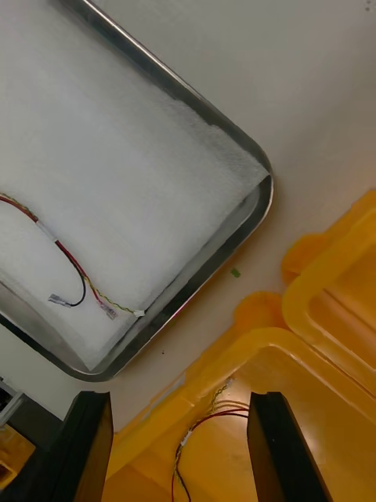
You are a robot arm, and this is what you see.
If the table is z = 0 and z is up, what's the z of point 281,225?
It's 0.0 cm up.

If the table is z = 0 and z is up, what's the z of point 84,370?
It's 3.1 cm up.

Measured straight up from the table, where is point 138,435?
It's 6.9 cm up.

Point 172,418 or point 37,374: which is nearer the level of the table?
It's point 37,374.

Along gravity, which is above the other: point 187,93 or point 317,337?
Point 317,337 is higher.

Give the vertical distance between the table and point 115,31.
Its height is 2.7 cm.

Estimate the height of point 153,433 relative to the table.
It's 6.9 cm up.

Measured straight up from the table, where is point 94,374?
It's 3.3 cm up.

